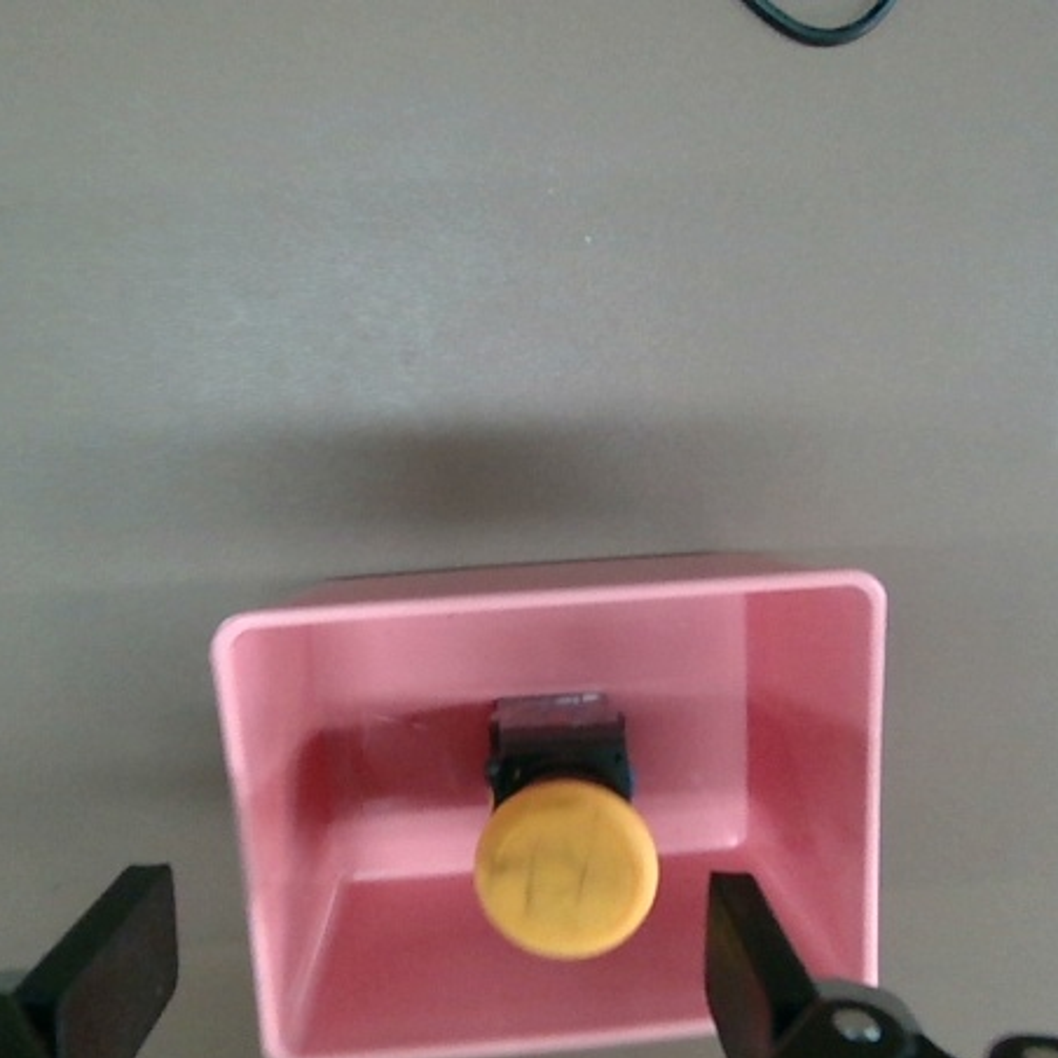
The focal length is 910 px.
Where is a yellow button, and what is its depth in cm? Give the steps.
Location: (567, 864)
Edges: (476, 869), (656, 869)
Span in the image = 656 − 476 = 180 px
True span ≈ 3.8 cm
Distance = focal length × true span / span in the image = 910 × 3.8 / 180 = 19.2 cm
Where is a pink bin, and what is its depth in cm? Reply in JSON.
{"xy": [740, 668], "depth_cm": 27.1}
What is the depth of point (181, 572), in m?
0.26
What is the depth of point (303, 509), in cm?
25.4
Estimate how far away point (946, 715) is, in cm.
28.0
